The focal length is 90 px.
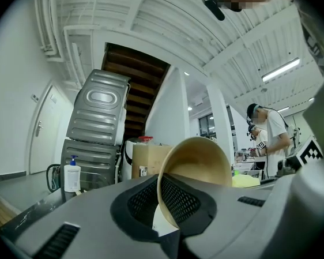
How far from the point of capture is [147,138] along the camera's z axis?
919 mm

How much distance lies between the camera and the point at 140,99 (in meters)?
1.859

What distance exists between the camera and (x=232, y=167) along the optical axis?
93.5 centimetres

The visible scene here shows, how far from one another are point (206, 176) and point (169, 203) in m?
0.081

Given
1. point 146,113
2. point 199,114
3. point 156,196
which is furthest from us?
point 199,114

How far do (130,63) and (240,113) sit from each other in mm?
4319

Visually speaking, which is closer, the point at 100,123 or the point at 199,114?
the point at 100,123

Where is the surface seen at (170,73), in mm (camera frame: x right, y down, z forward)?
(175, -1168, 1627)

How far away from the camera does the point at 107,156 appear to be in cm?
67.4

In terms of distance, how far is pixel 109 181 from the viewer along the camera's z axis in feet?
2.054

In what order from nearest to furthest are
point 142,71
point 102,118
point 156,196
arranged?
point 156,196 < point 102,118 < point 142,71

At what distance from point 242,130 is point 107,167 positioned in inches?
185.16

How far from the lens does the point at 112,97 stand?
79.5 centimetres

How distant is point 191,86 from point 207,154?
317.4cm

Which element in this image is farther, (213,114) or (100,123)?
(213,114)

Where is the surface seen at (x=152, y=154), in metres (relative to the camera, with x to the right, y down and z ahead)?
(-0.070, 0.184, 0.626)

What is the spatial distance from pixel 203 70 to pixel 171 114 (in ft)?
3.988

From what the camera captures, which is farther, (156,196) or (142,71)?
(142,71)

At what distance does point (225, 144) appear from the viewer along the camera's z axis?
130.8cm

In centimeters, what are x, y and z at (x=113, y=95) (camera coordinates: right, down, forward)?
(-50.0, -35.4, 80.3)

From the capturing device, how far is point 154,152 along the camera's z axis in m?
0.637

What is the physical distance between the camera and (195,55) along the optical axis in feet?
4.376

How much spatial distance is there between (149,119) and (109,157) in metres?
1.709
